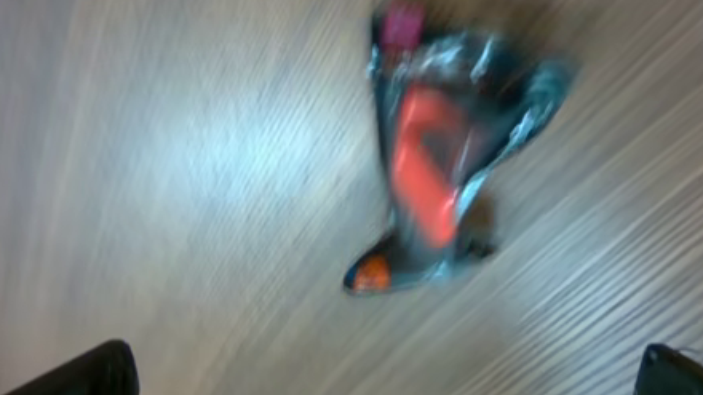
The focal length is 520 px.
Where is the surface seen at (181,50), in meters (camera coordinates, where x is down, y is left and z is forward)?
(-0.068, 0.077, 0.240)

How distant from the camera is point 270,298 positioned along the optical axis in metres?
0.315

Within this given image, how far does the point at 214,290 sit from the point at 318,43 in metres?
0.174

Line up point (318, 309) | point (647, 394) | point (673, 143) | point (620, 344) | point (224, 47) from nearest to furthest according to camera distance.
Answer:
1. point (647, 394)
2. point (673, 143)
3. point (224, 47)
4. point (620, 344)
5. point (318, 309)

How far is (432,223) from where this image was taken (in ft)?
0.731

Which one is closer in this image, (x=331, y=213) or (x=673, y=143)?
(x=673, y=143)

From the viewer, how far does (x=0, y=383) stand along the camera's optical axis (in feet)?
1.494

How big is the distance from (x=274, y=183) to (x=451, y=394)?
0.173 meters

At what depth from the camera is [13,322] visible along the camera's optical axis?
400 mm

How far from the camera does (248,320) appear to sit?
332 millimetres

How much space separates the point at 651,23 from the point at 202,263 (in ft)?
0.852

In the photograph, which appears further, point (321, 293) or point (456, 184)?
point (321, 293)

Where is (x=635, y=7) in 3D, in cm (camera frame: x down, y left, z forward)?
(-7.0, -10.5, 18.1)

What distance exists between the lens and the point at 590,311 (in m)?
0.262

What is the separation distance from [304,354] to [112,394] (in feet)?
0.837

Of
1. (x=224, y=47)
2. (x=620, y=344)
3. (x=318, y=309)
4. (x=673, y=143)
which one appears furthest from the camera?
(x=318, y=309)

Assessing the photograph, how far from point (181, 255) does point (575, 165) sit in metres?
0.224

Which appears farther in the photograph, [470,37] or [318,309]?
[318,309]

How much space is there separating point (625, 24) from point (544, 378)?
0.202 metres

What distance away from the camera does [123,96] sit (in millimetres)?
263

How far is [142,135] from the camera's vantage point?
0.272 meters

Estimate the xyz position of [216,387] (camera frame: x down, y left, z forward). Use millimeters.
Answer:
(135, 95, 382)

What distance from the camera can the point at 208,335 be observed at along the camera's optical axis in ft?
1.148
